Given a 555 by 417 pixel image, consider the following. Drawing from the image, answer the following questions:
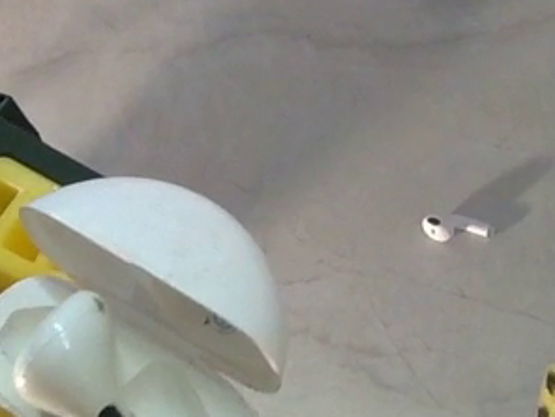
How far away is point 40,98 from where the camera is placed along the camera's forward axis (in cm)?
54.7

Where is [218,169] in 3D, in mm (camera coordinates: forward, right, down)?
(448, -36, -24)

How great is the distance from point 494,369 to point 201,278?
0.876ft

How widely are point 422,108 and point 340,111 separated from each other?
0.159 feet

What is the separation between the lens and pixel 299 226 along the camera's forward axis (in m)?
0.41

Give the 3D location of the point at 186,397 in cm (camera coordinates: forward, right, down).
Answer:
(10.7, -1.3, 2.6)

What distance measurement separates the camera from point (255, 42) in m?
0.48

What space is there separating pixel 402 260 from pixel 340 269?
0.03m

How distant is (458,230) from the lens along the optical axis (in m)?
0.37

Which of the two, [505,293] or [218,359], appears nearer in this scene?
[218,359]

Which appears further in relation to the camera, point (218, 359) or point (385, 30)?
point (385, 30)

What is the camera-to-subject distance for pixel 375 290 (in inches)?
14.72

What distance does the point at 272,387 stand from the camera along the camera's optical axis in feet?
0.35

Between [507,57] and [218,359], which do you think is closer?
[218,359]

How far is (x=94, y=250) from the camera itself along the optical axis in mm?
104

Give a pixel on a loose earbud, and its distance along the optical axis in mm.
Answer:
(458, 226), 370 mm

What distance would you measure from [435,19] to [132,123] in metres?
0.21

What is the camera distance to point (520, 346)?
1.102ft
